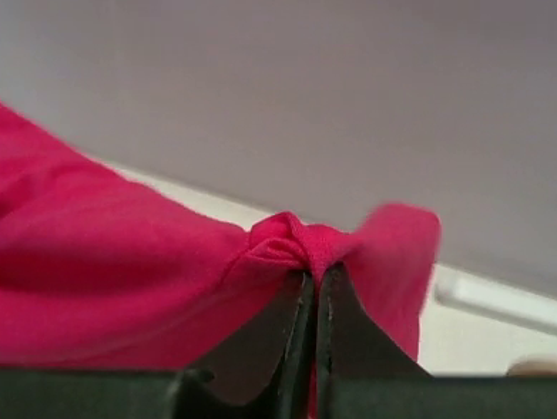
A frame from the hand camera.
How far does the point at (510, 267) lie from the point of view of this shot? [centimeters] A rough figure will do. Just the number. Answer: 65
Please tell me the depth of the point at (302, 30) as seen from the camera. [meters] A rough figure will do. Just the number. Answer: 0.51
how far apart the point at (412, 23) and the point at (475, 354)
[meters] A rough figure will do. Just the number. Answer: 0.37
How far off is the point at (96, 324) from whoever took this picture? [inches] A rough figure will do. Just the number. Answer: 8
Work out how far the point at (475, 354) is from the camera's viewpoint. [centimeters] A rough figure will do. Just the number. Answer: 61
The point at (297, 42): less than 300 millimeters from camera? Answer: nope
